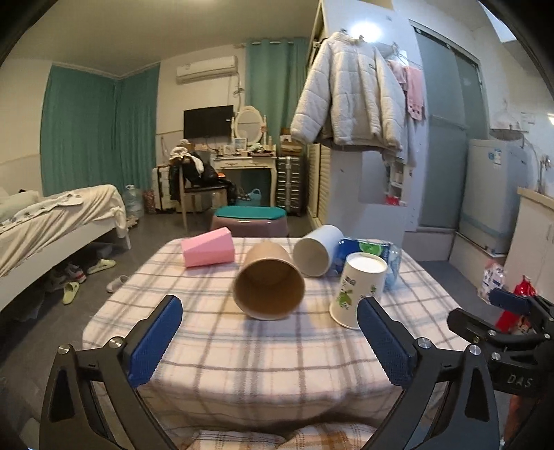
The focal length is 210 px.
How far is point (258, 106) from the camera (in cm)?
243.4
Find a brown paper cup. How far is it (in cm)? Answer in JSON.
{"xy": [268, 280], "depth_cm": 32.8}
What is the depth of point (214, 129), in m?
2.556
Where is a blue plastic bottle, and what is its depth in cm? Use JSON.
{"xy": [394, 268], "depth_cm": 30.1}
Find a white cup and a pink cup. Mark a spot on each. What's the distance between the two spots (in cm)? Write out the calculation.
White cup: at (317, 249), depth ≈ 34.8 cm
Pink cup: at (208, 248), depth ≈ 38.0 cm
Gap across the image ≈ 19.1 cm
Depth gap = 38.0 − 34.8 = 3.2 cm
Total distance = √(gap across the image² + depth gap²) = √(19.1² + 3.2²) = 19.4 cm
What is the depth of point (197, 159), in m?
1.821
